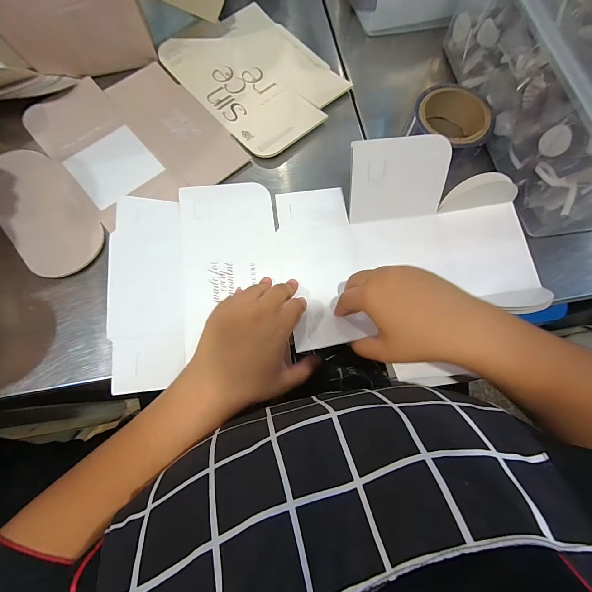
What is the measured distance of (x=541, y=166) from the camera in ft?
1.10

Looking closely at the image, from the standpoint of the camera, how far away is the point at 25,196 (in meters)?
0.37

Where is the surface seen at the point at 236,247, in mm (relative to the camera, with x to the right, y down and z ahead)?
(-70, -57, 354)

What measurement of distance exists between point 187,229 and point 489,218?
0.36 m

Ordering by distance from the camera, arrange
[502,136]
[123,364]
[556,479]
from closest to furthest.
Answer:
[556,479]
[123,364]
[502,136]

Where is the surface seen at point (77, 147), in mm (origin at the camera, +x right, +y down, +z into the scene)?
(-284, -194, 394)

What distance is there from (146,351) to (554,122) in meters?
0.48

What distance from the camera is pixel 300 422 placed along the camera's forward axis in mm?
188

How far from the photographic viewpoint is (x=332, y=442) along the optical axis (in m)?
0.18

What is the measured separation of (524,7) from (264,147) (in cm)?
30.5

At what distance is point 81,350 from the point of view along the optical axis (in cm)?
36.4

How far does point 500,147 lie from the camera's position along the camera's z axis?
37.8cm

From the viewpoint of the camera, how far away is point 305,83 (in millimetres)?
421

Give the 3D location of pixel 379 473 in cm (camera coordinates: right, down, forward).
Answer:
(4.5, 9.5, 16.2)

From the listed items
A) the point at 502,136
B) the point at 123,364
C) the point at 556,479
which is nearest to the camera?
the point at 556,479

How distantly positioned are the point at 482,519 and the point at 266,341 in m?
0.18

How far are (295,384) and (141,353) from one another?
156 millimetres

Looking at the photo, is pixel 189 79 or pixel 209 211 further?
pixel 189 79

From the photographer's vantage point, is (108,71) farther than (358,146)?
Yes

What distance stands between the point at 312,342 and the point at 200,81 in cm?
39.8

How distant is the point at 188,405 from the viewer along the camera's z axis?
229mm

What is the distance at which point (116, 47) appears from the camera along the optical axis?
39.0 cm
